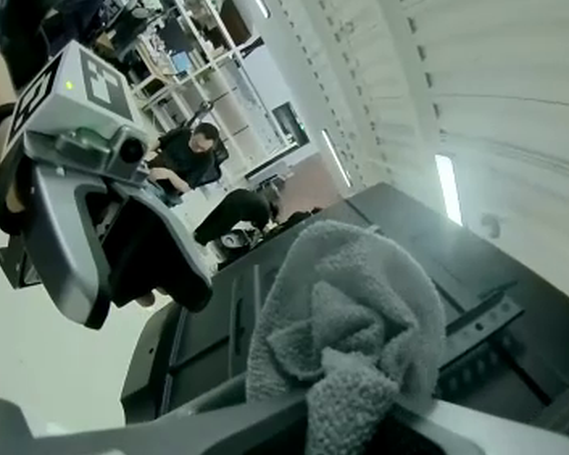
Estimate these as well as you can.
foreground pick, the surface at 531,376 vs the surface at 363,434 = The surface at 363,434.
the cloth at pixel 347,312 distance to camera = 9.8 cm.
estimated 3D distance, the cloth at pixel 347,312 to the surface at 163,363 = 46.0 cm.
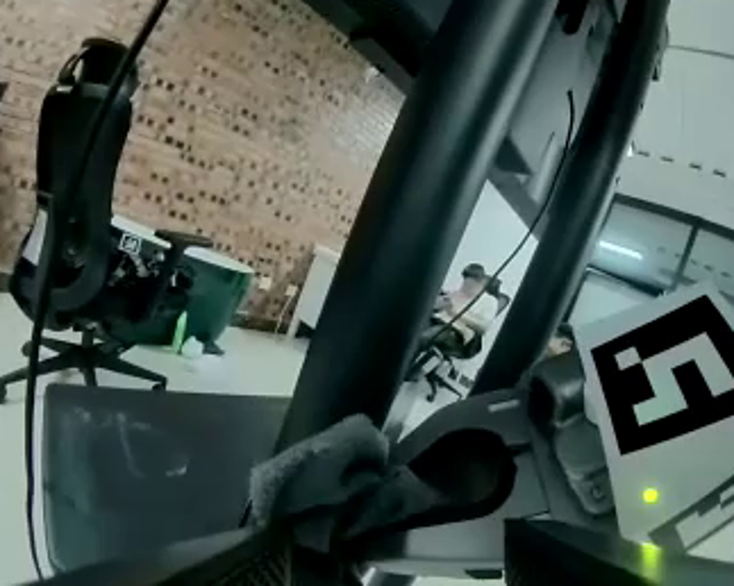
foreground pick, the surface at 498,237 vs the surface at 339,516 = The surface at 339,516.
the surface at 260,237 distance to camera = 261.5 cm.
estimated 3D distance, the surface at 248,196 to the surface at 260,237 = 31.6 cm.
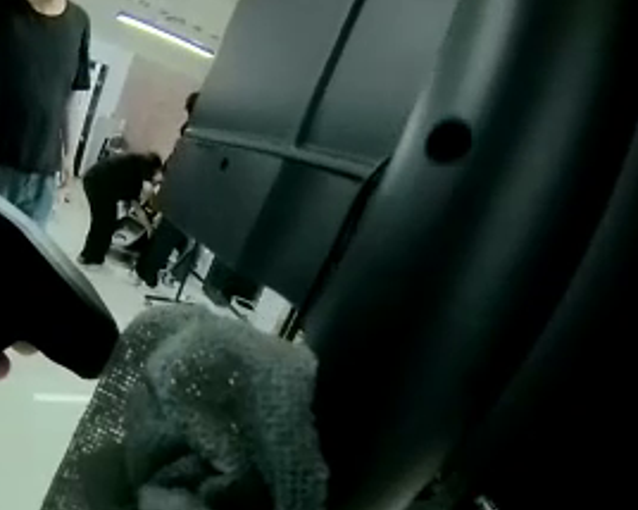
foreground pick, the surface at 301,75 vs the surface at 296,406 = The surface at 296,406.
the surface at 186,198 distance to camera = 39.3 cm.
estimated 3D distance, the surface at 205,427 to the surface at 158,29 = 462.6 cm.
